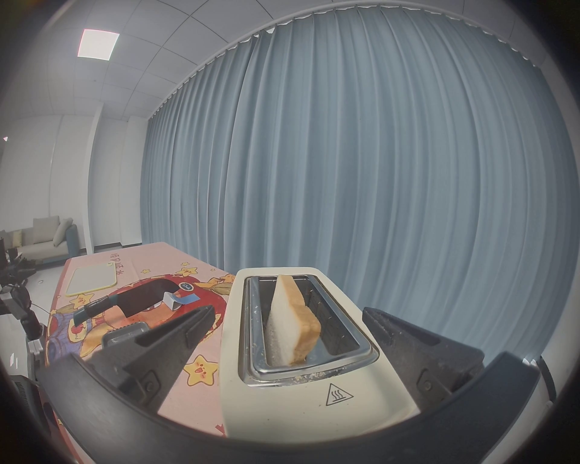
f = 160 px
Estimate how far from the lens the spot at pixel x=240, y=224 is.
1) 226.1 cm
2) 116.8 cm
2
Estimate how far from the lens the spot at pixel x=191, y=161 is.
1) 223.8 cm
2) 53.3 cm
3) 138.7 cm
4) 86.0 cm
3
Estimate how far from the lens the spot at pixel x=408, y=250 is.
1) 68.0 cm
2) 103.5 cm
1
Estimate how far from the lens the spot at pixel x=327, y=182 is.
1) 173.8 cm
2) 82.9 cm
2
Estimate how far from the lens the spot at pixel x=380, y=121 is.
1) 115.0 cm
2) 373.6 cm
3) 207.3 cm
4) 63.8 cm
4
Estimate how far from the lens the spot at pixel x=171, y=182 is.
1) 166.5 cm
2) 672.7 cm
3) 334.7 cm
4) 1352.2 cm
1
